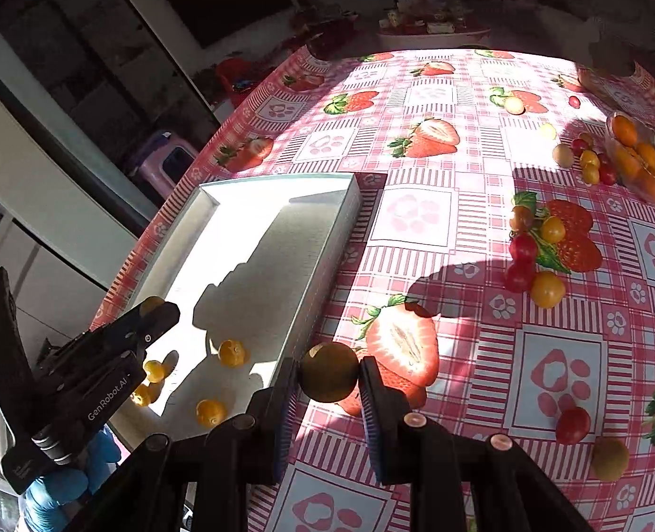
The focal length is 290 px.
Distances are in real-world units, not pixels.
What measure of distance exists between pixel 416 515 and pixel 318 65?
2.334 feet

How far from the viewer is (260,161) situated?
0.380 m

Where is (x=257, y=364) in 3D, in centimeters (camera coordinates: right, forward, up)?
(-5.2, 20.4, -7.3)

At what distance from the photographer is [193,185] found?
350 mm

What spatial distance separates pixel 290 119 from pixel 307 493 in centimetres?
48.3

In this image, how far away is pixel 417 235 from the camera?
22.2cm

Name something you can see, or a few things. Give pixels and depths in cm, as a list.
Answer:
- shallow white tray [334, 235]: 21.5 cm

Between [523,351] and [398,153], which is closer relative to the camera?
[523,351]

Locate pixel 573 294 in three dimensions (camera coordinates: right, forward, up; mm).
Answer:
(173, 150, -15)

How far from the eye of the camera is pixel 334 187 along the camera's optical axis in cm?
25.8

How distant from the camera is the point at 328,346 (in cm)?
11.6

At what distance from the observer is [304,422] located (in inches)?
6.75

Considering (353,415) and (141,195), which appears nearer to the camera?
(353,415)

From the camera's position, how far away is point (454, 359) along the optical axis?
162 millimetres

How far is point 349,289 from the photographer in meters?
0.217

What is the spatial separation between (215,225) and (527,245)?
31.2cm

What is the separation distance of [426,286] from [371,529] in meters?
0.167

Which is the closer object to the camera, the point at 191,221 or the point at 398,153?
the point at 398,153
